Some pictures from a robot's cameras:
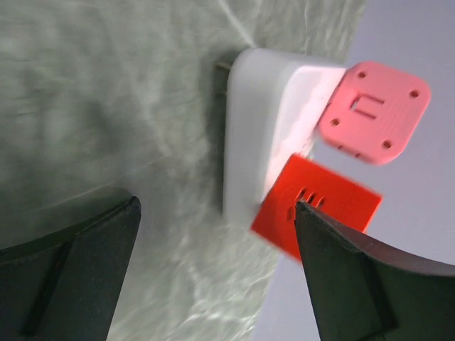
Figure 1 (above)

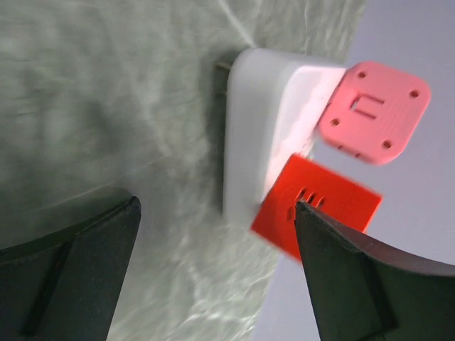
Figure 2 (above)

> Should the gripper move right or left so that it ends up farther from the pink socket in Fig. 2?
left
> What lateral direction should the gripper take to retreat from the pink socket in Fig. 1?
left
